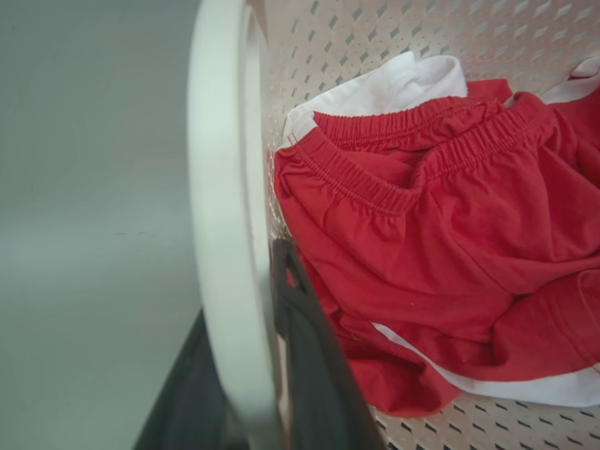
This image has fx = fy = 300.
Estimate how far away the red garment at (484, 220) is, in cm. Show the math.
Actual size ≈ 15.4 cm
Edges: (462, 98), (518, 399)
Size in pixels = √((518 − 462)² + (399 − 98)²) = 306 px
Distance = focal length × actual size ÷ size in pixels = 300 × 15.4 ÷ 306 = 15.1 cm
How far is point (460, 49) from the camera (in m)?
0.167
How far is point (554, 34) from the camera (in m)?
0.160
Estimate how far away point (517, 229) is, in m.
0.138
